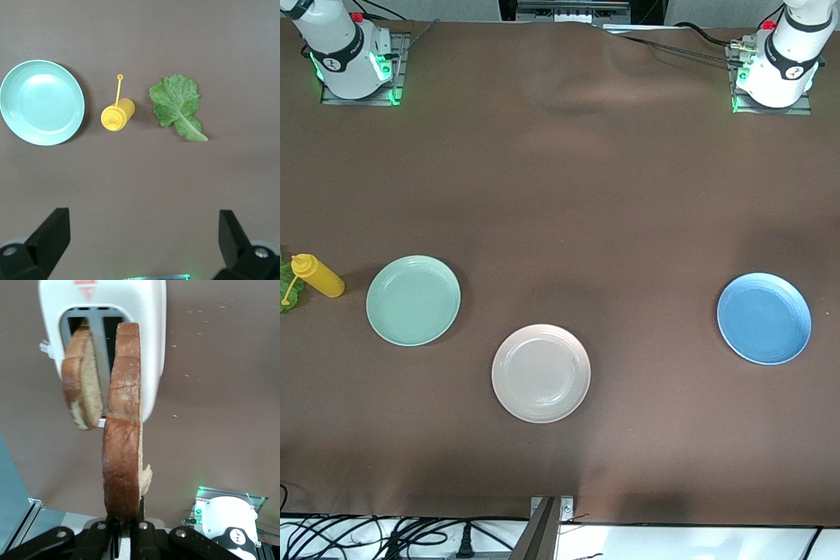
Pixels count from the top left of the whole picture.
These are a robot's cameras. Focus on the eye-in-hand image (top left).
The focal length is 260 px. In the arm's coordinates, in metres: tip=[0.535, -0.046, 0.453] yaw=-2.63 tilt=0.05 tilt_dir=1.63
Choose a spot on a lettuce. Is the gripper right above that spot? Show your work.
Lettuce: pixel (175, 105)
Spot straight below the gripper: (161, 117)
Error right in the image ≈ 0.034 m
Error up in the image ≈ 0.029 m
Image right, in the arm's axes = (cos(yaw), sin(yaw)) = (cos(-2.63), sin(-2.63)) = (-0.872, -0.490)
Image up, in the arm's axes = (-sin(yaw), cos(yaw)) = (0.490, -0.872)
Move = error right · image right + error up · image up = 0.034 · (-0.872, -0.490) + 0.029 · (0.490, -0.872) = (-0.015, -0.042) m
New position = tip + move = (0.535, -0.046) + (-0.015, -0.042) = (0.520, -0.088) m
Distance to move = √((-0.015)² + (-0.042)²) = 0.045 m
Lined up (within 0.02 m)? 0.045 ≥ 0.02, so no
